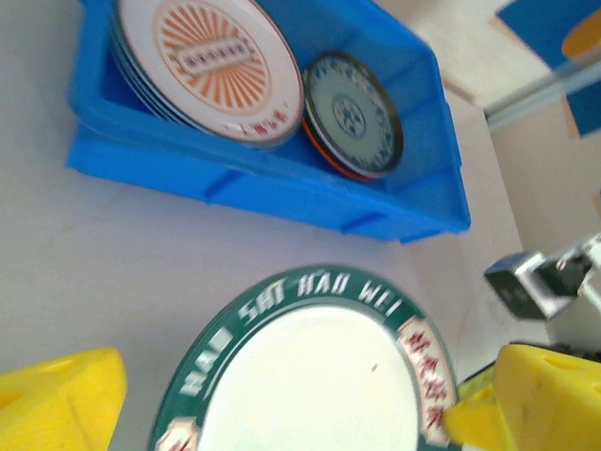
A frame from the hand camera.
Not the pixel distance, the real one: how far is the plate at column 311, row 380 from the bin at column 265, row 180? Close to 0.133 metres.
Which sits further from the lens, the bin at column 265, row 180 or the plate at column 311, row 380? The more distant is the bin.
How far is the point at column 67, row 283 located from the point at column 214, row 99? It comes to 0.176 metres.
